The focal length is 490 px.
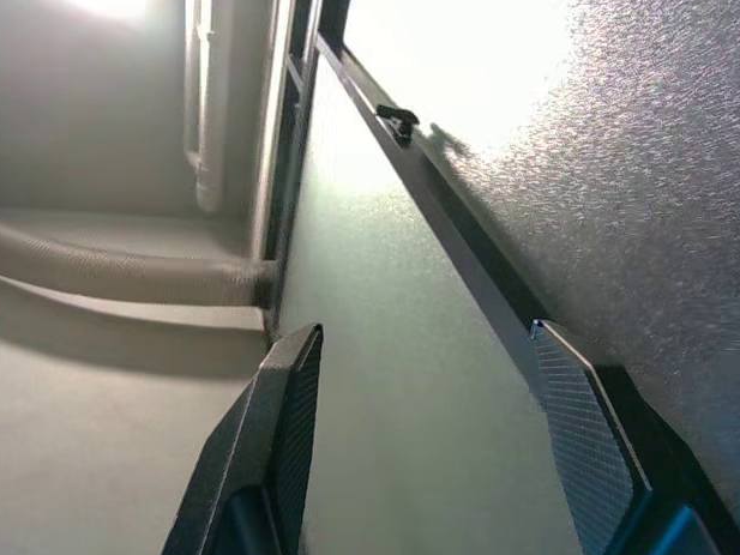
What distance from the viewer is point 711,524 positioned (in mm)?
62

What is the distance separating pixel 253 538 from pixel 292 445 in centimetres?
1.6

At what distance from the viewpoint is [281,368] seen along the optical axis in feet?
0.283

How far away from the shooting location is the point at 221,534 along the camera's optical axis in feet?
0.206

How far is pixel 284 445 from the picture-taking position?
7.5 cm

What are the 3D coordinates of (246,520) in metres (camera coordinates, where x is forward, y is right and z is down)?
(0.065, -0.016, 0.032)

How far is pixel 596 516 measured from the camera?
7.6 centimetres

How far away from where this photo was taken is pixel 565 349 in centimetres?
9.3

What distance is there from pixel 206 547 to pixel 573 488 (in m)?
0.063

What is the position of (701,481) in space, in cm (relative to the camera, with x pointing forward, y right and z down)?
(6.8, 4.7, 2.9)

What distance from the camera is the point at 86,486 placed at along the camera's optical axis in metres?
0.852

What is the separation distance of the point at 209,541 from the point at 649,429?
0.215ft

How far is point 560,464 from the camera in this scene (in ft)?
0.309

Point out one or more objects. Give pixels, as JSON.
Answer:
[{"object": "pale pipe", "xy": [208, 100]}, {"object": "grey corrugated hose", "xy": [124, 279]}]
